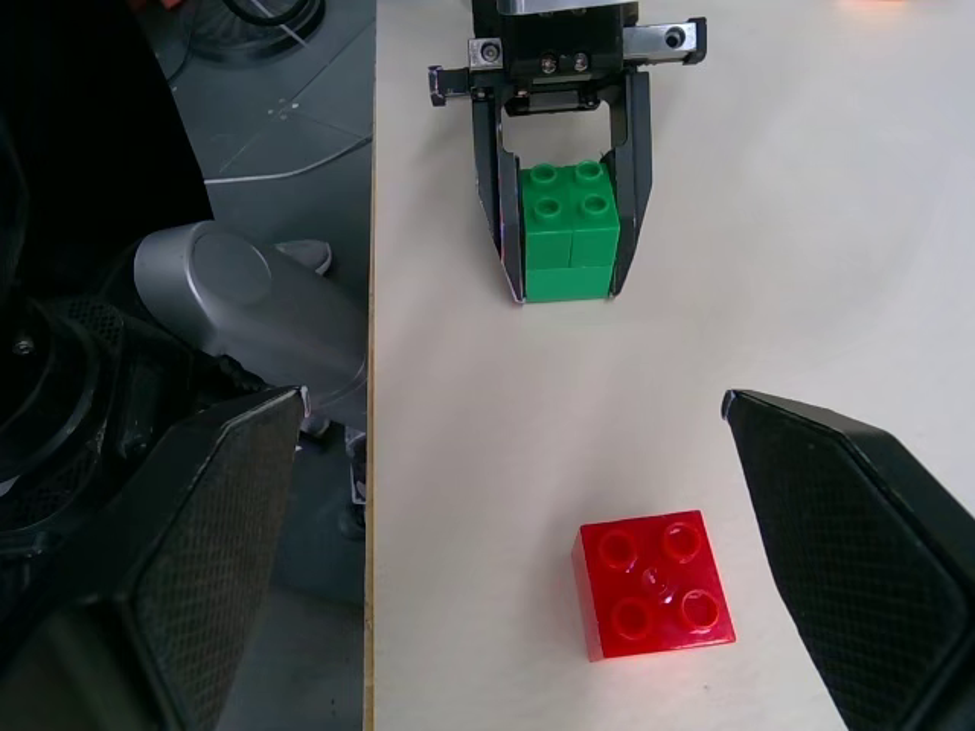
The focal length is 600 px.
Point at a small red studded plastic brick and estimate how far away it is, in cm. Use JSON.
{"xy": [651, 597], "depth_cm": 14.2}
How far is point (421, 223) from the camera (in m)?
0.251
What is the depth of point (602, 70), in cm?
18.8
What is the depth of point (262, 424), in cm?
8.3
